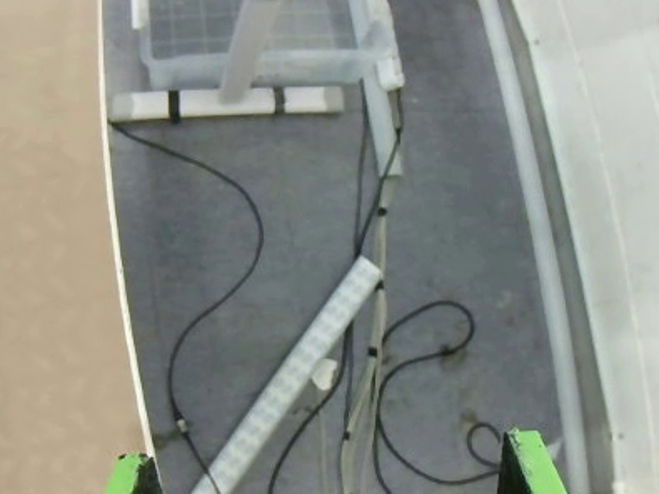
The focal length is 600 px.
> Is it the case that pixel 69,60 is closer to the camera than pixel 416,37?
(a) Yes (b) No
a
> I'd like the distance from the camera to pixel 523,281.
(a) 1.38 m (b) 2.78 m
a
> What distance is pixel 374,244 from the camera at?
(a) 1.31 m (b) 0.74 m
a
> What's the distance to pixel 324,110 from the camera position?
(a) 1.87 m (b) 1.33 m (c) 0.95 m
b
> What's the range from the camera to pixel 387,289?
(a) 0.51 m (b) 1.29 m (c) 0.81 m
b
